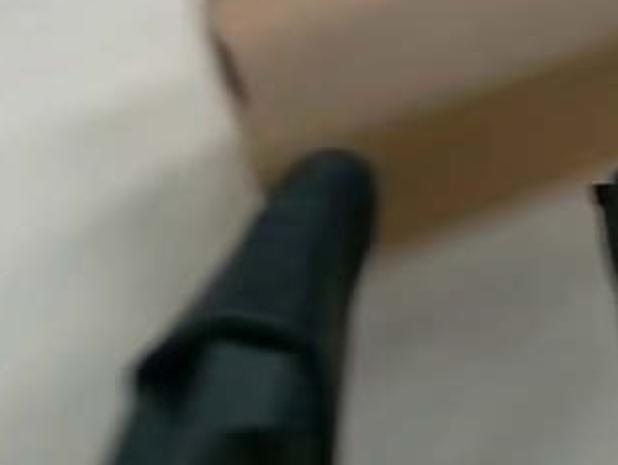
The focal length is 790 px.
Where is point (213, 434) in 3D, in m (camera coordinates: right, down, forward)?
(-0.008, 0.018, 0.074)

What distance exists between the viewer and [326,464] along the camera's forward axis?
8.8 centimetres

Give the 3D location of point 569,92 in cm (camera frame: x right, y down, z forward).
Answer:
(7.6, -4.1, 22.0)

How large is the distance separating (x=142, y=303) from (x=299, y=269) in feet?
0.566

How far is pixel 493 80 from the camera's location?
21.0 cm

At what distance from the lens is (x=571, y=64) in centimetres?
21.4

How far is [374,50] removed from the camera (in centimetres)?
22.5

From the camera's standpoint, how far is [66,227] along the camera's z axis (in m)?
0.282

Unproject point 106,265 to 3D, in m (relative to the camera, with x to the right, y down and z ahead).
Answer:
(-0.064, 0.010, 0.267)

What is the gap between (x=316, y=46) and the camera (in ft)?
0.759

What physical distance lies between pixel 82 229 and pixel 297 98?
10.1cm

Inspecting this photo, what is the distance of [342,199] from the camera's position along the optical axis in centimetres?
10.1

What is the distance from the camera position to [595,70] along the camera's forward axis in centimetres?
21.7

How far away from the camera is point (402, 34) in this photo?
8.96 inches
